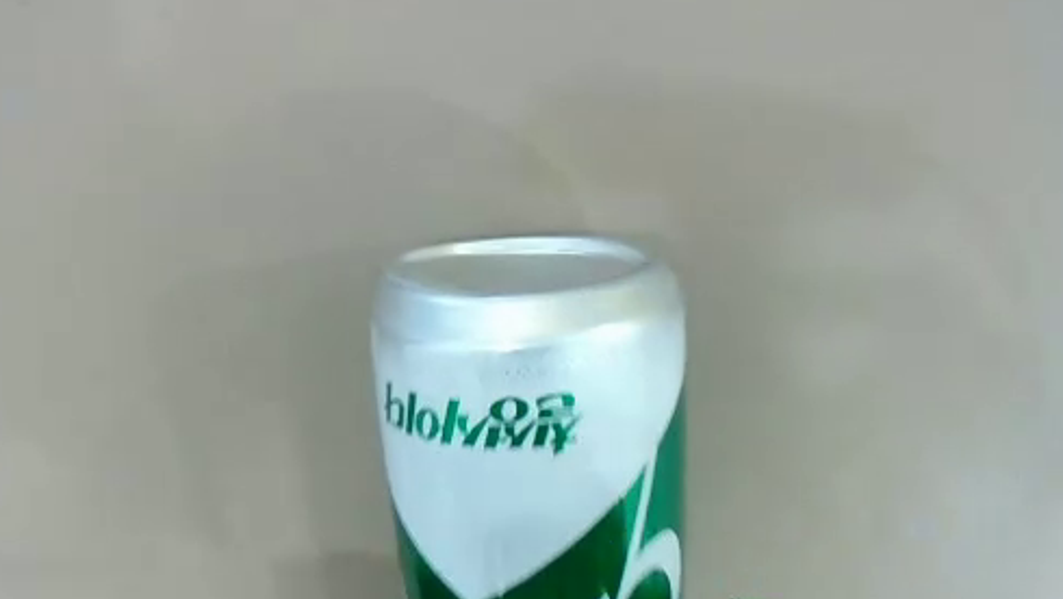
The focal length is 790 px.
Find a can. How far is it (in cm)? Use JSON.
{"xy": [528, 354], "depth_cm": 9.8}
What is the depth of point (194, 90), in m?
0.14
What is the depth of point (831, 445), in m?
0.14
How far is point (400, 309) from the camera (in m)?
0.11
